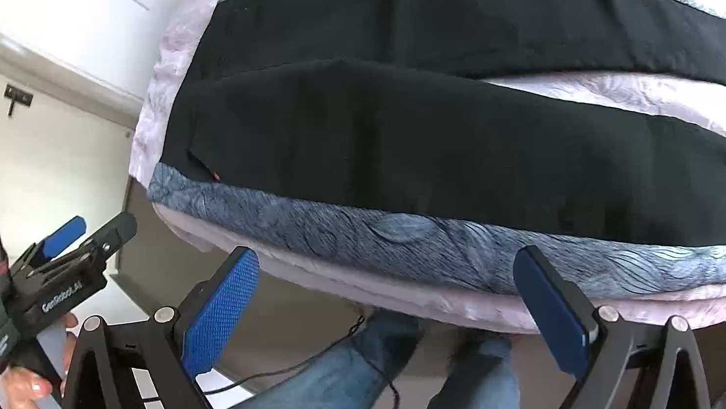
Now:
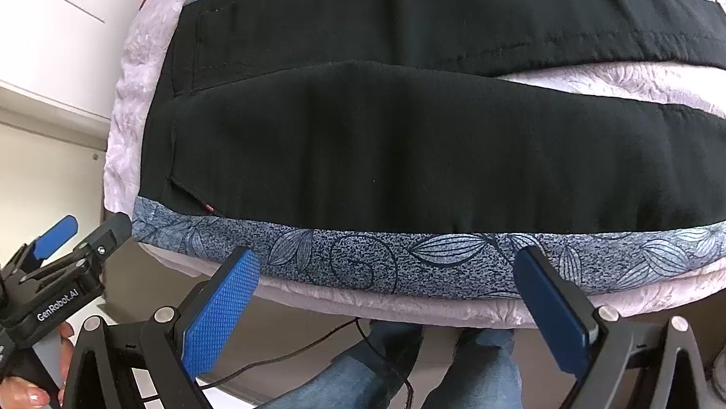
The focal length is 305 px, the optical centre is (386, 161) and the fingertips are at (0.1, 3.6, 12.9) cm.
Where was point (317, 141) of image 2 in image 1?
[308, 123]
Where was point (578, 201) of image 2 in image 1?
[536, 200]
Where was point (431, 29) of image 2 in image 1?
[420, 34]
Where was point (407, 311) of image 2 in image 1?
[368, 288]
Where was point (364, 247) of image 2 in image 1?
[332, 218]
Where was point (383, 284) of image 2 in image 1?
[344, 255]
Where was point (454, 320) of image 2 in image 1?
[410, 304]
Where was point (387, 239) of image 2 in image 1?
[351, 213]
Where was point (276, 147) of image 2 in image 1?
[276, 127]
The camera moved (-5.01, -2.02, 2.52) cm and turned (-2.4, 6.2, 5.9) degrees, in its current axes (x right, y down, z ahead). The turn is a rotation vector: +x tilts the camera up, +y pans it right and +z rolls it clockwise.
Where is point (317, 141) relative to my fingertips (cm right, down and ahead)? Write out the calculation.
In image 1: (308, 123)
Lens distortion: small
Without the rotation = (308, 123) rotated by (2.4, -6.2, -5.9) degrees = (267, 119)
Disparity in x = 267 - 317 = -50 px
Pixels from centre = 267 - 386 = -119 px
Depth = (focal length * move right - pixels from centre * move ahead) / disparity = (305 * (-5.01) - (-119) * 2.52) / (-50) = (-1528.05 - (-299.88)) / (-50) = -1228.17 / (-50) = 24.6 cm
Right of the camera ≈ -5.7 cm
Down from the camera ≈ -1.7 cm
Offset = (right, down, depth) - fingertips = (-5.7, -1.7, 24.6) - (0.1, 3.6, 12.9) = (-5.8, -5.3, 11.7) cm
Between the fingers? no
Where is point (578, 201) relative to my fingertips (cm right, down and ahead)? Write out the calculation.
In image 1: (536, 200)
Lens distortion: too large to triangulate
Depth ≈ 19.0 cm
Right of the camera ≈ 14.0 cm
Down from the camera ≈ 3.0 cm
Offset = (right, down, depth) - fingertips = (14.0, 3.0, 19.0) - (0.1, 3.6, 12.9) = (13.9, -0.6, 6.1) cm
Between the fingers? no
